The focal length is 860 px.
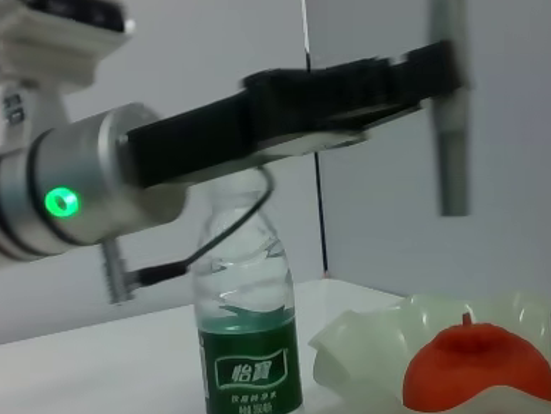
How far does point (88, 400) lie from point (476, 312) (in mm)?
300

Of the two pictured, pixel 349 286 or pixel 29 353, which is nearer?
pixel 29 353

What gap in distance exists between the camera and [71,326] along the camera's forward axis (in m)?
0.906

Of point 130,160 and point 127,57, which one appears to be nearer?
point 130,160

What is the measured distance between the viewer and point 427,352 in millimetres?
509

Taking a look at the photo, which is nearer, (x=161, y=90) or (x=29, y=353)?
(x=29, y=353)

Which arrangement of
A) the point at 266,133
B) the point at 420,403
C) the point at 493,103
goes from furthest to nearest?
the point at 493,103 > the point at 420,403 > the point at 266,133

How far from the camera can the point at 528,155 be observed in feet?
2.335

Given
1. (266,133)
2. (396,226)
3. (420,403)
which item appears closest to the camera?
(266,133)

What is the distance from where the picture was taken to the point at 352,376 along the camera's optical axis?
0.530 meters

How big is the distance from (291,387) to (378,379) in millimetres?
88

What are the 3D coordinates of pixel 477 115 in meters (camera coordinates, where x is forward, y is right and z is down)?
(0.761, 0.180, -0.081)

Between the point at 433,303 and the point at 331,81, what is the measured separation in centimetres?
31.3

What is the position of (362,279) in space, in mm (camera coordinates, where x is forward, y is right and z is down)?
(961, 97, 82)

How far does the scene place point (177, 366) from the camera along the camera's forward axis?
2.411 ft

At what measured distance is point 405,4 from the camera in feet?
2.716

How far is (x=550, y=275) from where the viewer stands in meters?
0.708

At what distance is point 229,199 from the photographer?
1.654ft

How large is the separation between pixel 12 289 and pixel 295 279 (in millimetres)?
315

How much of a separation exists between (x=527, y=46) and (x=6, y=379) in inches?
20.23

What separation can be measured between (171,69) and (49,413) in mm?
414

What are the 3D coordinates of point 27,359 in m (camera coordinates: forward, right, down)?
(0.795, -0.224, 0.138)

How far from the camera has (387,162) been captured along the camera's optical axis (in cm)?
88.9
